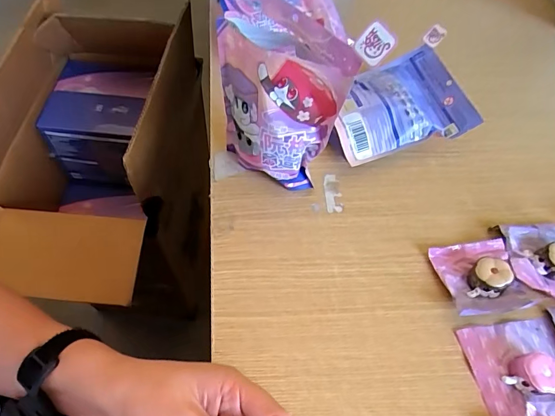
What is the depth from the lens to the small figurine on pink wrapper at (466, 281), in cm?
36.6
